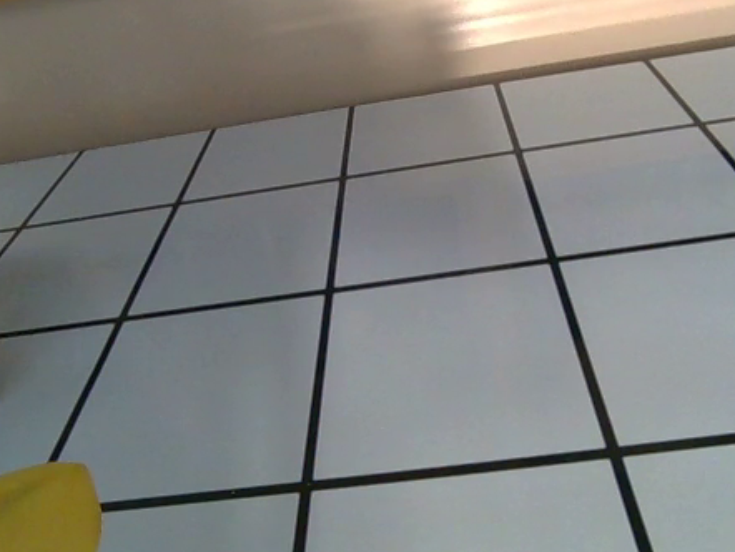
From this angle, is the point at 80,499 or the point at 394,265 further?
the point at 394,265

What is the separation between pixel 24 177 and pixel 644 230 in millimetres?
408

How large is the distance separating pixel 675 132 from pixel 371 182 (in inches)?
6.64

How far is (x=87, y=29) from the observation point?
18.35 inches

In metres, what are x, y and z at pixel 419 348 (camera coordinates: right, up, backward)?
(0.021, -0.028, -0.258)

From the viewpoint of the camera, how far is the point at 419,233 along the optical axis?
1.046ft

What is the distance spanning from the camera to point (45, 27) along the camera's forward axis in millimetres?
467

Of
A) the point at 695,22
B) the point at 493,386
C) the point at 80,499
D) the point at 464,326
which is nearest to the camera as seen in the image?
the point at 80,499

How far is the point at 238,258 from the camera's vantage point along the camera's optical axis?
1.094 feet

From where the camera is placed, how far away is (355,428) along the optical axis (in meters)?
0.234

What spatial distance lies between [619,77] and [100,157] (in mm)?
356

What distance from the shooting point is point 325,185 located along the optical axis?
0.374 meters

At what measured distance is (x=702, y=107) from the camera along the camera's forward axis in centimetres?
36.0

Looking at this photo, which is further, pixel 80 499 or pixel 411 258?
pixel 411 258

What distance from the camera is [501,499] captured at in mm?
201

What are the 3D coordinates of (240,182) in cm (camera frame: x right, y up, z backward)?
(-7.6, 5.7, -39.7)

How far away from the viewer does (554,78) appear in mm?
424

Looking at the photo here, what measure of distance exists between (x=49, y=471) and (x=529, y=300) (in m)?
0.209

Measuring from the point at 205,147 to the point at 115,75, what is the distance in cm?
10.4

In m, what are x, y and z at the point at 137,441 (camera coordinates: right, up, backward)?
(-0.086, -0.061, -0.251)

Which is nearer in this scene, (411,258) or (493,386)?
(493,386)

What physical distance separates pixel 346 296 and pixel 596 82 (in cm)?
23.7

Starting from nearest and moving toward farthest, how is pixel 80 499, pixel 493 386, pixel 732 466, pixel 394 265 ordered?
pixel 80 499
pixel 732 466
pixel 493 386
pixel 394 265
